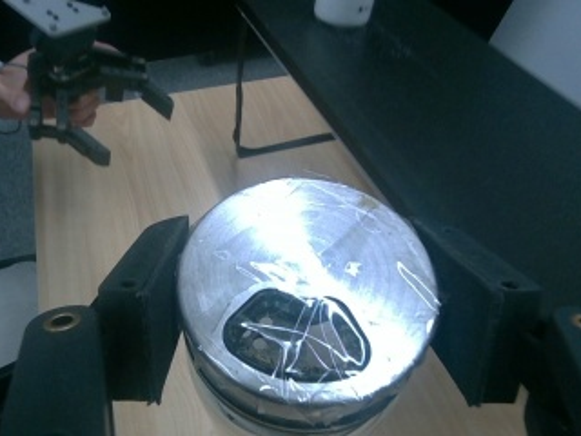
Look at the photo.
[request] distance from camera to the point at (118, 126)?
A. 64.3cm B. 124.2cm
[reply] A. 64.3cm
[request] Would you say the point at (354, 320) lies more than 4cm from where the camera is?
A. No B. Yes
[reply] B. Yes
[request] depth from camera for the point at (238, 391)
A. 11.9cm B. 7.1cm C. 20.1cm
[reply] B. 7.1cm
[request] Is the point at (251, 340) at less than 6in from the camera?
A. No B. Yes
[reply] B. Yes
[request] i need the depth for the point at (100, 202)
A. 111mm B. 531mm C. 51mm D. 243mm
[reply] B. 531mm
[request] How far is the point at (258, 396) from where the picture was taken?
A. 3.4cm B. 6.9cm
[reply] B. 6.9cm
